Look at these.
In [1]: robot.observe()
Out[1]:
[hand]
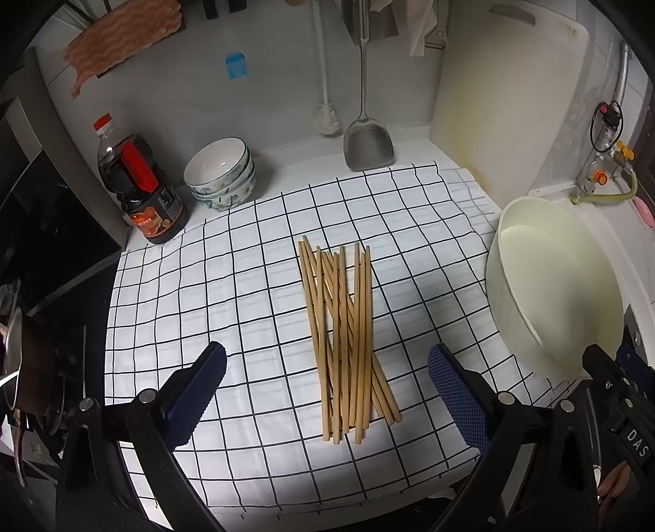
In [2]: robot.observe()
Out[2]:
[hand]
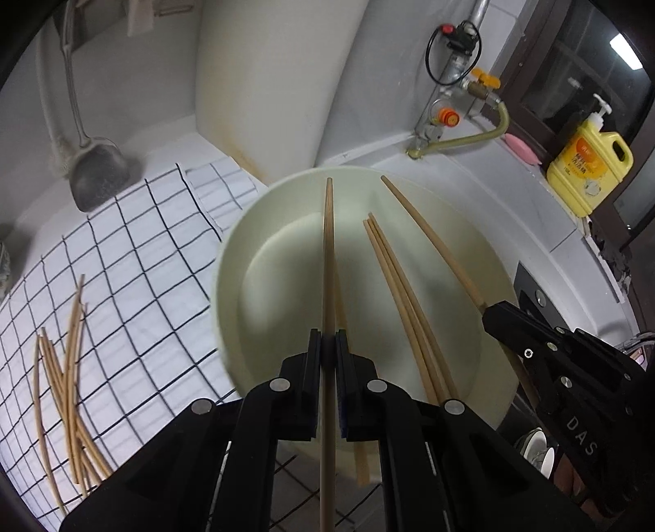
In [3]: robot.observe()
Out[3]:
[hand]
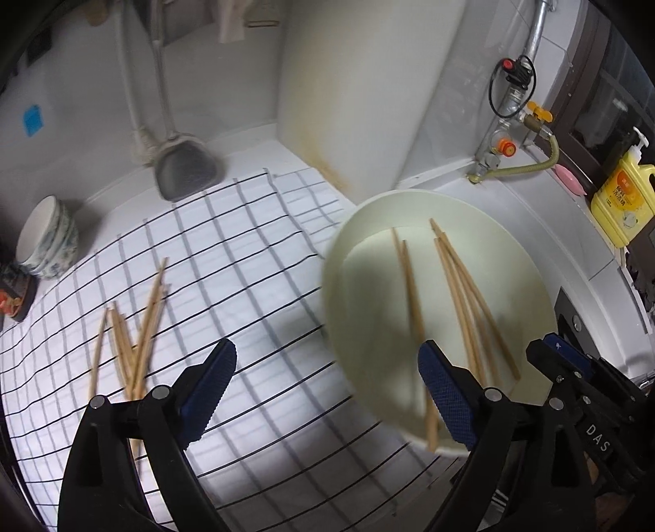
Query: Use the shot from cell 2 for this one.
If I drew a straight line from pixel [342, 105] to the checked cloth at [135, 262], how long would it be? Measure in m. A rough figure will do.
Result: roughly 0.30 metres
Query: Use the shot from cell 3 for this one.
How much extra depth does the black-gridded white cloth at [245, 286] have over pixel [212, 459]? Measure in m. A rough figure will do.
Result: 0.10 metres, approximately.
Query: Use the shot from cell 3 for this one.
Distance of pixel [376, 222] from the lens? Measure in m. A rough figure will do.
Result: It's roughly 0.29 metres from the lens.
